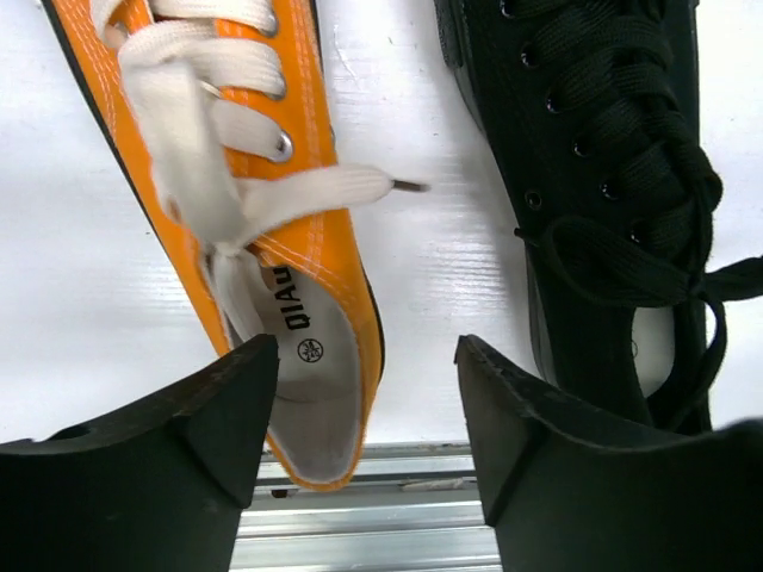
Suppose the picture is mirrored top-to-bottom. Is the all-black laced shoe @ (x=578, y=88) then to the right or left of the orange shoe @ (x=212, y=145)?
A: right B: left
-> A
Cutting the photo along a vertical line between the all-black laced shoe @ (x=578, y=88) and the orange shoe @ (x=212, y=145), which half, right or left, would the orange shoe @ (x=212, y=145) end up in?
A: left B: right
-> A
